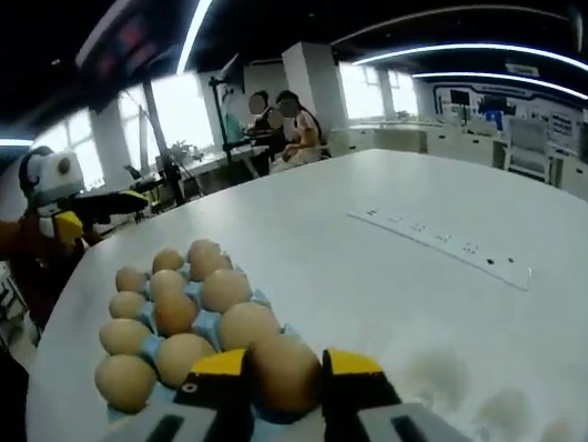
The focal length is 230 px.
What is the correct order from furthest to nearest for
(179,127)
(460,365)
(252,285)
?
(179,127)
(252,285)
(460,365)

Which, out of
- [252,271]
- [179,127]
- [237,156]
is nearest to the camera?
[252,271]

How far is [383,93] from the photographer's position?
5.33 meters

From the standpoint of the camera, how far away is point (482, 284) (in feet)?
0.54

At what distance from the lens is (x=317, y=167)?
74.8cm

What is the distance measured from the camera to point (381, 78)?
5169mm

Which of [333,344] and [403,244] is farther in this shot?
[403,244]

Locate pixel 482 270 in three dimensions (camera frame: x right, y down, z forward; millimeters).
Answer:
(199, 46, 183)

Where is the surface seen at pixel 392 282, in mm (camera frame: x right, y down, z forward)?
(94, 57, 203)

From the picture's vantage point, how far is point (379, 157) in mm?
786

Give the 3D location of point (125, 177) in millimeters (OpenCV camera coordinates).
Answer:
(-2970, -858, 3320)

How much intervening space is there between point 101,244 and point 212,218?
0.38 metres

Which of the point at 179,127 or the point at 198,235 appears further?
the point at 179,127

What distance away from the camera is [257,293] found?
170mm

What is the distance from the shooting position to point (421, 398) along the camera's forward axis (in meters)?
0.10

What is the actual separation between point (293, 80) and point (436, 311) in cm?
457.0

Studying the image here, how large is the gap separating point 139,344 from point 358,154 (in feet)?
2.96

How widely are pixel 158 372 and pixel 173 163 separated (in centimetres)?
81.4

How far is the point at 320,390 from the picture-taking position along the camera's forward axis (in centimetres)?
9.2

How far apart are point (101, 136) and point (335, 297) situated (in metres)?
4.68

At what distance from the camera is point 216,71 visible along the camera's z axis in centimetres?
363.5

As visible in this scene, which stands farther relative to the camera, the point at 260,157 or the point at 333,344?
the point at 260,157

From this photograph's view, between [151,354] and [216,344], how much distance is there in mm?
49
